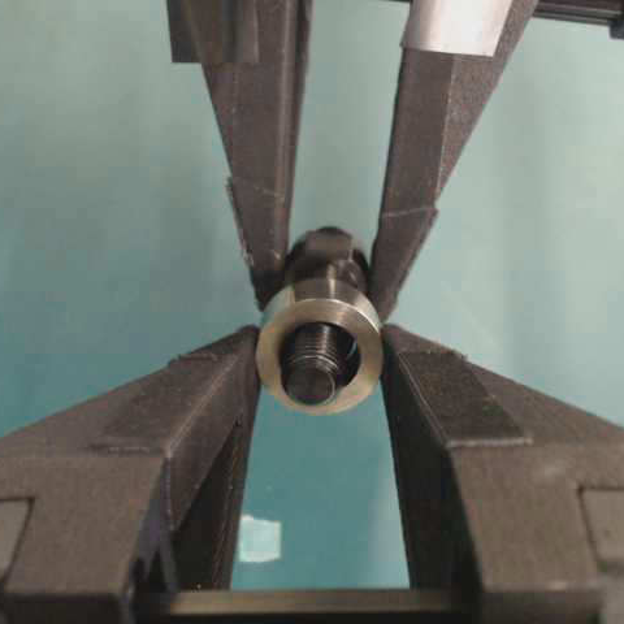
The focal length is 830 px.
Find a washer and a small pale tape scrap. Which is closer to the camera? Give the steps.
Washer: pixel (371, 352), depth ≈ 16.1 cm
Small pale tape scrap: pixel (256, 538), depth ≈ 24.5 cm
Compare the depths: 16.1 < 24.5
Closer to the camera: washer
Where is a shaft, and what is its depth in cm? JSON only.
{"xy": [313, 364], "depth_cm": 15.6}
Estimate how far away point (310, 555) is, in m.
0.24
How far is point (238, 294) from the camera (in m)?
0.29
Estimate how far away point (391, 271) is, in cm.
18.6
